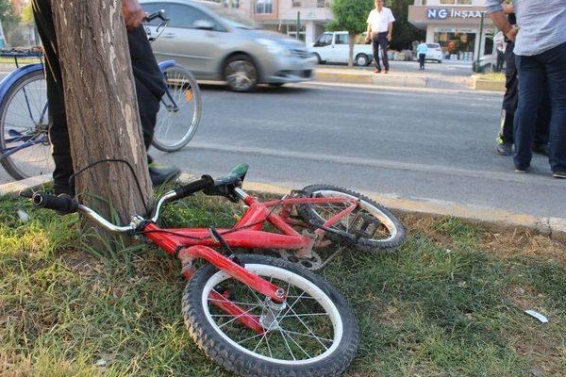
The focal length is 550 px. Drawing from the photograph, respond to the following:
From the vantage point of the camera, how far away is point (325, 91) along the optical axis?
10.6 meters

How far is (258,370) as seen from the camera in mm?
1834

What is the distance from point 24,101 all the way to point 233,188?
5.99ft

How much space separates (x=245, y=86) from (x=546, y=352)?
814 cm

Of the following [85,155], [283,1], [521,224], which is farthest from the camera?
[283,1]

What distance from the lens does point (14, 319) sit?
82.4 inches

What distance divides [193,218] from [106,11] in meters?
1.11

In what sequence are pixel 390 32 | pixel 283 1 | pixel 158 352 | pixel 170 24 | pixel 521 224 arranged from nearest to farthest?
pixel 158 352
pixel 521 224
pixel 170 24
pixel 390 32
pixel 283 1

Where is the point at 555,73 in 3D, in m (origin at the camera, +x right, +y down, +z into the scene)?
(2.02, -0.86, 4.11)

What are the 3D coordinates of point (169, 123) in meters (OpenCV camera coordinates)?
(-0.99, -0.56, 4.79)

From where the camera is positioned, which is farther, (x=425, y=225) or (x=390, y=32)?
(x=390, y=32)

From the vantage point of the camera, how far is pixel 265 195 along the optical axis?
11.4 feet

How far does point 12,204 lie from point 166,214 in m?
0.92

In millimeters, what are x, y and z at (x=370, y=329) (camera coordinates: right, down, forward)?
(359, 580, 2265)

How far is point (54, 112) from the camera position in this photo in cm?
279

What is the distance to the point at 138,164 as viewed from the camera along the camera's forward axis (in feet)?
8.16

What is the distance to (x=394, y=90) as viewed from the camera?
11670 mm

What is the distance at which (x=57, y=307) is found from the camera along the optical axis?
7.06ft

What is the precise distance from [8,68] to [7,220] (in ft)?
46.1

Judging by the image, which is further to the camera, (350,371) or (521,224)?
(521,224)

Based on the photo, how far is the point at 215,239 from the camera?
223cm

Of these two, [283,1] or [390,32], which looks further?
[283,1]

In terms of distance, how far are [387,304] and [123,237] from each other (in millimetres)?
1223
